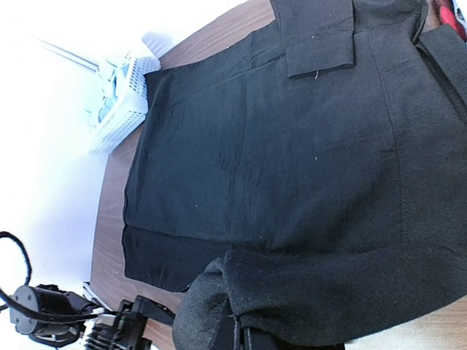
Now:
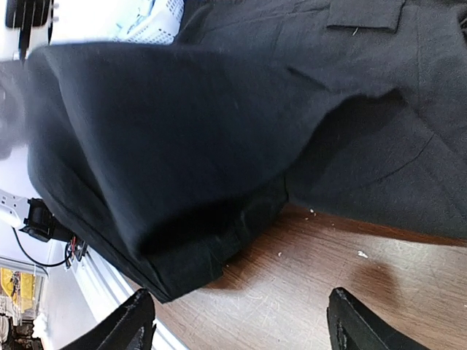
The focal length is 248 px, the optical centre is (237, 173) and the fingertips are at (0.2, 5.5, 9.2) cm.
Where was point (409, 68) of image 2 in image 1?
[378, 104]
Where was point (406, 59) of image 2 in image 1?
[373, 96]
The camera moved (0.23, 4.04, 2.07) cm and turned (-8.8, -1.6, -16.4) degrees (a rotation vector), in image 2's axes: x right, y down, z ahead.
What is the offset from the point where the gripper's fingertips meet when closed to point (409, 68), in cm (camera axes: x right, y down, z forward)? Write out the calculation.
Same point in image 1: (378, 104)
Lens distortion: too large to triangulate
Depth ≈ 18.3 cm
Right of the camera ≈ 16.6 cm
Down from the camera ≈ -10.1 cm
Offset = (right, down, depth) - fingertips = (16.6, -10.1, 18.3) - (0.2, 5.5, 9.2) = (16.4, -15.6, 9.1) cm
Between the fingers? no
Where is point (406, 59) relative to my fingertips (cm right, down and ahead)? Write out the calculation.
Same point in image 1: (373, 96)
Lens distortion: too large to triangulate
Depth ≈ 18.7 cm
Right of the camera ≈ 16.8 cm
Down from the camera ≈ -11.3 cm
Offset = (right, down, depth) - fingertips = (16.8, -11.3, 18.7) - (0.2, 5.5, 9.2) = (16.6, -16.8, 9.5) cm
Between the fingers? no
